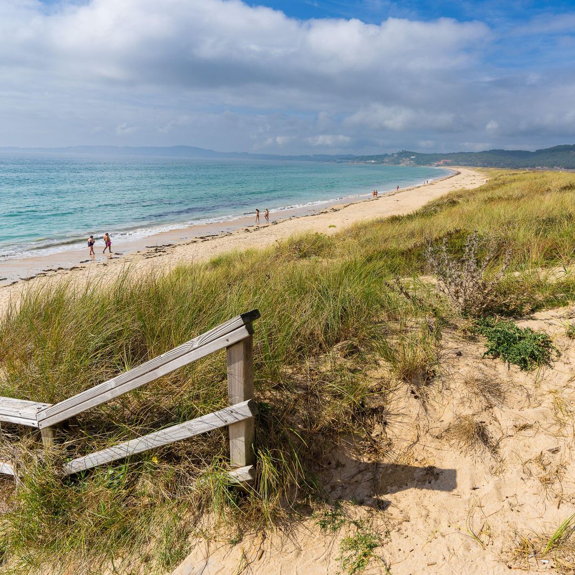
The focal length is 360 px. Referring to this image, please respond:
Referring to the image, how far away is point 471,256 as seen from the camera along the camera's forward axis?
486 cm

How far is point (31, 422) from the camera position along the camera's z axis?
2855 millimetres

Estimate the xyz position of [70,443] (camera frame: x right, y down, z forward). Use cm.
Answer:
(-180, 129, 295)

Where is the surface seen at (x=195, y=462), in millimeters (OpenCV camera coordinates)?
(-769, 1455, 2970)

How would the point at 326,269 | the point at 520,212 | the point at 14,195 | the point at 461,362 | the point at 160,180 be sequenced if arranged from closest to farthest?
the point at 461,362
the point at 326,269
the point at 520,212
the point at 14,195
the point at 160,180

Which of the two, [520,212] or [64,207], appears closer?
[520,212]

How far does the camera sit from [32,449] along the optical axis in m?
3.07

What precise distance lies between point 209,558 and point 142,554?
49 centimetres

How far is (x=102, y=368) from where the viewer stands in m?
3.61

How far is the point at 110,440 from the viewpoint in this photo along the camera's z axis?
116 inches

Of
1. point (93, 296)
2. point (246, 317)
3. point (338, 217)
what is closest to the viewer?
point (246, 317)

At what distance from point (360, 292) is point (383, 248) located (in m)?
3.48

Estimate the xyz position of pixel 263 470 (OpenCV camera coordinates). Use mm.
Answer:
(-179, 1388, 2707)

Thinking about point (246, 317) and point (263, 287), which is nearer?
point (246, 317)

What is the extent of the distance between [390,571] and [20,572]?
2647 mm

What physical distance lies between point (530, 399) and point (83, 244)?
74.1 ft

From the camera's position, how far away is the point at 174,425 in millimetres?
2816

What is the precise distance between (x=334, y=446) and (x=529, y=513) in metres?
1.48

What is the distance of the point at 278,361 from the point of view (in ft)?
11.7

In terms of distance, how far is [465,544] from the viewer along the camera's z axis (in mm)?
2460

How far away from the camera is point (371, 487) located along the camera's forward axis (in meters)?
2.95

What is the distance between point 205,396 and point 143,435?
0.61 m

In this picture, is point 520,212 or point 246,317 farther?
point 520,212
